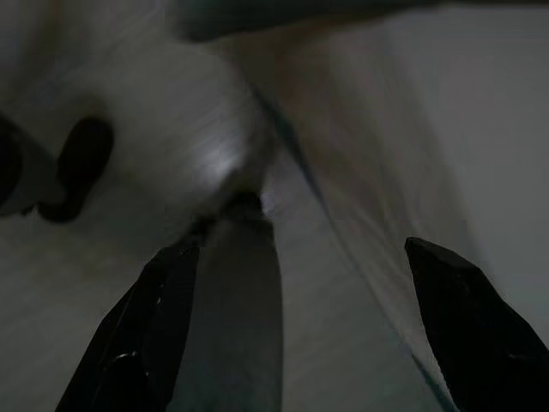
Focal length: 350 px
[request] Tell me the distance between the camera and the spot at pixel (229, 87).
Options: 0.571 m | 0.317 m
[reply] 0.571 m
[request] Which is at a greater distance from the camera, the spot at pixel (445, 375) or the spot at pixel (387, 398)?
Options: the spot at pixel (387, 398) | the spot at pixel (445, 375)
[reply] the spot at pixel (387, 398)
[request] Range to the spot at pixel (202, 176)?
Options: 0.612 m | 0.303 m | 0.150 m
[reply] 0.612 m
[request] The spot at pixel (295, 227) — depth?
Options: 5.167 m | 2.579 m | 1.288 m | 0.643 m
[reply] 0.643 m
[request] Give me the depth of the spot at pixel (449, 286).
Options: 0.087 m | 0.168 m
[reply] 0.087 m
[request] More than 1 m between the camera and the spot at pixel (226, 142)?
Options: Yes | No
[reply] No
